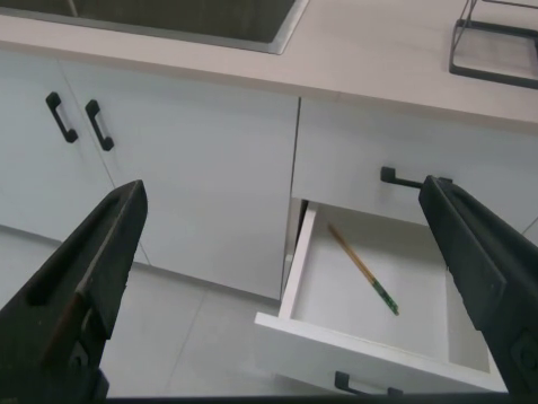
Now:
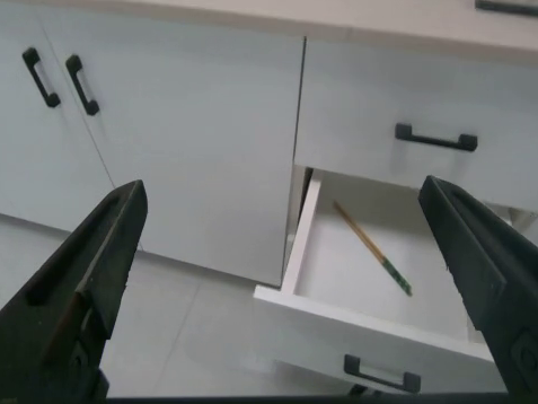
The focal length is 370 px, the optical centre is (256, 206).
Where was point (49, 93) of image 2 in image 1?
[67, 129]
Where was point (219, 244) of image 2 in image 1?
[222, 261]
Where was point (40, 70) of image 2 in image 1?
[60, 111]
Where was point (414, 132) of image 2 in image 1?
[397, 175]
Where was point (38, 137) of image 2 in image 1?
[56, 165]
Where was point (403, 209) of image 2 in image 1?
[391, 235]
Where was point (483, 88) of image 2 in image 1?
[456, 142]
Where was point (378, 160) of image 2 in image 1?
[367, 196]
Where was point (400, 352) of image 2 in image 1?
[384, 371]
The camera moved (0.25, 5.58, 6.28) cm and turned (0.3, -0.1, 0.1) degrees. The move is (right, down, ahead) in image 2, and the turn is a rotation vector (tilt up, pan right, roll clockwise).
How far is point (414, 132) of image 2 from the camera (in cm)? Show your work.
Match in image 1: (397, 175)
Lens distortion: small
Corrected for the turn = (397, 175) rotated by (-0.3, 0.1, -0.1) degrees = (398, 177)
Shift in y = 177 - 132 = 45 px
Pixels from centre = 177 - 206 = -29 px
Depth = (focal length * move down - pixels from centre * move ahead) / shift = (370 * 5.58 - (-29) * 6.28) / 45 = (2064.6 - (-182.12)) / 45 = 2246.72 / 45 = 49.9 cm
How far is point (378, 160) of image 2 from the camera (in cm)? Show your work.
Match in image 1: (367, 196)
Lens distortion: small
Corrected for the turn = (367, 196) rotated by (-0.3, 0.1, -0.1) degrees = (368, 198)
Shift in y = 198 - 160 = 38 px
Pixels from centre = 198 - 206 = -8 px
Depth = (focal length * move down - pixels from centre * move ahead) / shift = (370 * 5.58 - (-8) * 6.28) / 38 = (2064.6 - (-50.24)) / 38 = 2114.84 / 38 = 55.7 cm
